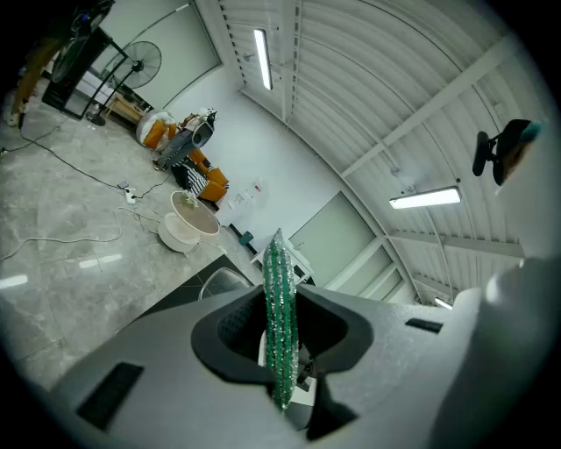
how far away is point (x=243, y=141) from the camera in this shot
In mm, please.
2959 mm
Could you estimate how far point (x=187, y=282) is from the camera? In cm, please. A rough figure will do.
29 cm
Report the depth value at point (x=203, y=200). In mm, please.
2684 mm
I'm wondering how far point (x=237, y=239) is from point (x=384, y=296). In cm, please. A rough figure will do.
452 cm
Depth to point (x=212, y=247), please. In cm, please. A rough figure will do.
181 cm
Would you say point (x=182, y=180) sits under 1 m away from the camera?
no
